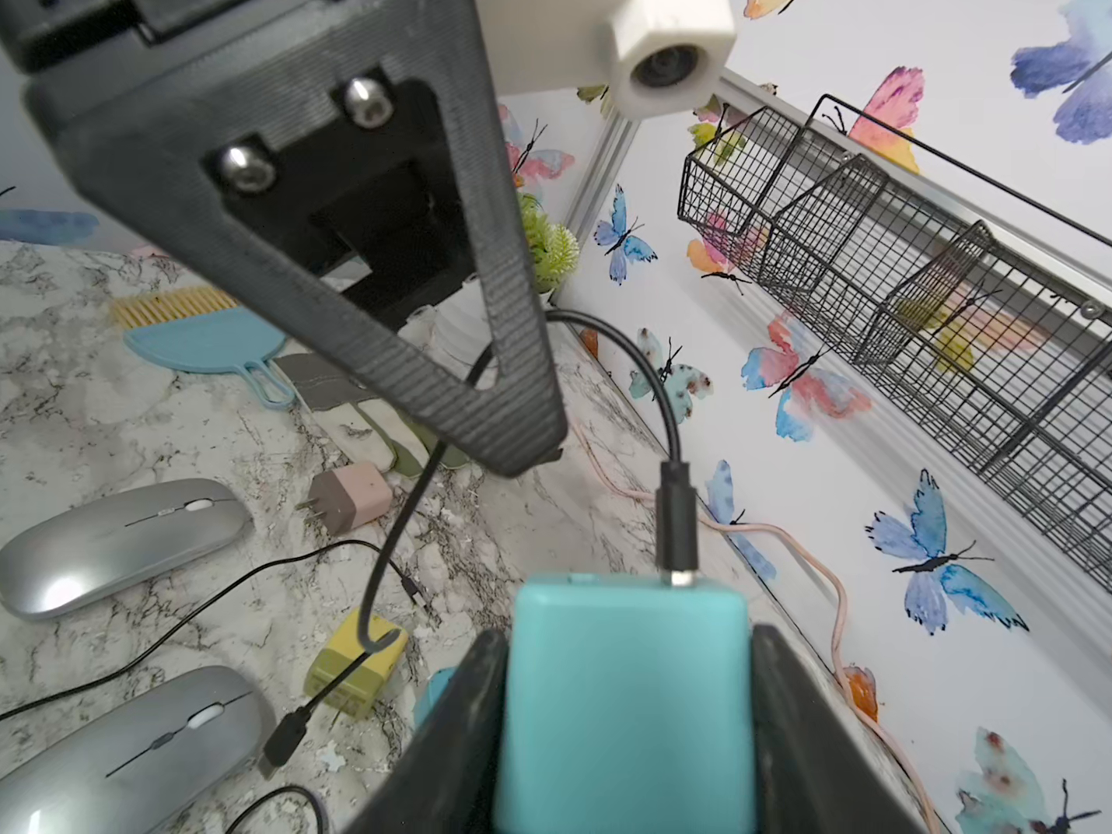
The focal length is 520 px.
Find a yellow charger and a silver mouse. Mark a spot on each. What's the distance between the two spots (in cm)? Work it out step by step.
Yellow charger: pixel (354, 695), depth ≈ 30.0 cm
Silver mouse: pixel (125, 537), depth ≈ 30.2 cm
Difference across the image ≈ 15.8 cm
Depth difference = 30.2 - 30.0 = 0.2 cm
Straight-line distance = √(difference across the image² + depth difference²) = √(15.8² + 0.2²) = 15.8 cm
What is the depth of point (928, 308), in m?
0.48
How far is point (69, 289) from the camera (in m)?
0.44
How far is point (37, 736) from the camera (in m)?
0.25
